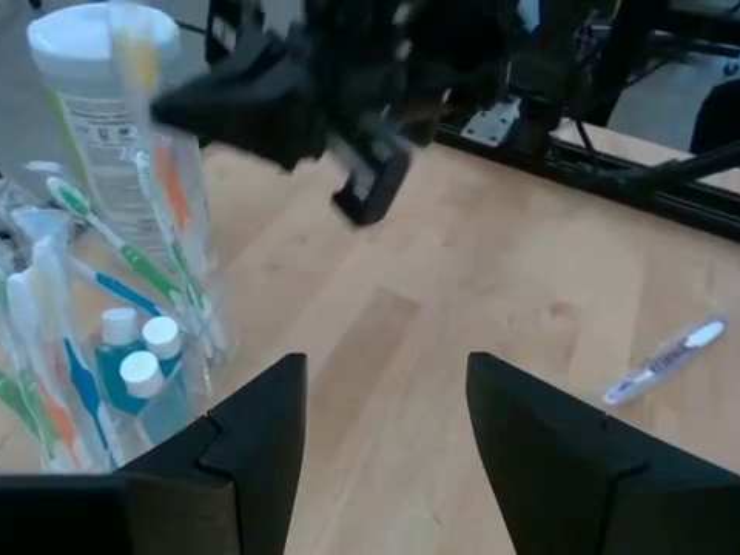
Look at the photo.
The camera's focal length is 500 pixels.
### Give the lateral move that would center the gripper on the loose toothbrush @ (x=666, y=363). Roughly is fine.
28 centimetres to the right.

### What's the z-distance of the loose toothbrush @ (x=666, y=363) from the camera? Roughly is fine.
44 centimetres.

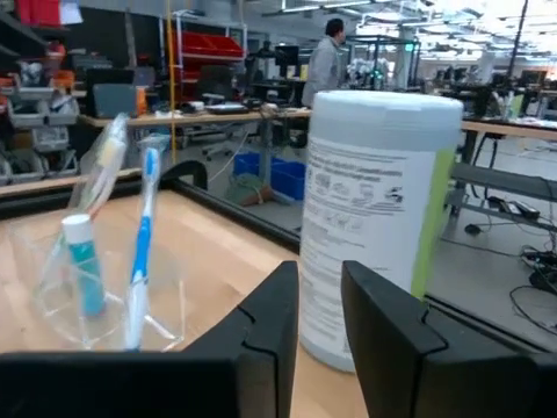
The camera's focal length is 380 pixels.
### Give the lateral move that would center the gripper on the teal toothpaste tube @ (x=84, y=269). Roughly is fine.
18 centimetres to the left.

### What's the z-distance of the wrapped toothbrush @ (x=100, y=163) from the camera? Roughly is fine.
33 centimetres.

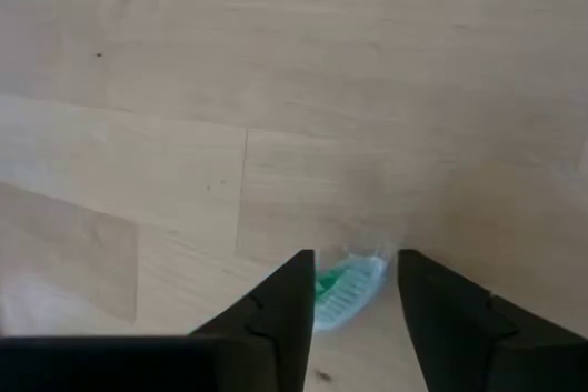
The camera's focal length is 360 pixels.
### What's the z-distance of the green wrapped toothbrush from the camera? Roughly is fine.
11 centimetres.

